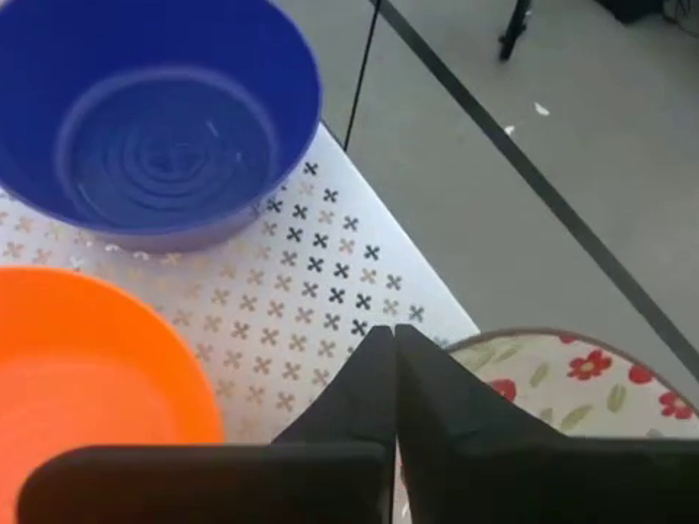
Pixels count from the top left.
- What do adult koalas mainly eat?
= Adult koalas mainly eat eucalyptus leaves.
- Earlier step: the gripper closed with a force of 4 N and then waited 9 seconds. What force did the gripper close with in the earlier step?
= 4 N
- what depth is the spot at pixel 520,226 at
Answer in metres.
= 1.45
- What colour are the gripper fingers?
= Black
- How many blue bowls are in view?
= Just one
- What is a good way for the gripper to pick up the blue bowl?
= Pinch its rim gently
